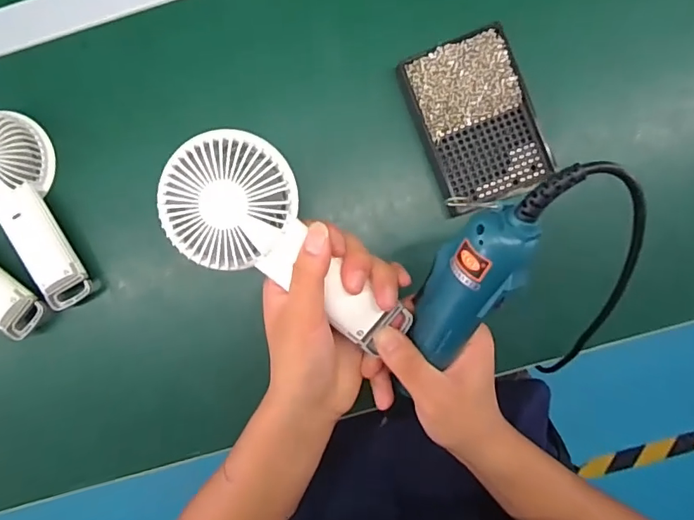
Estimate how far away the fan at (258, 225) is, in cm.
31.8
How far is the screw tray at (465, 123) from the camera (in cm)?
42.3
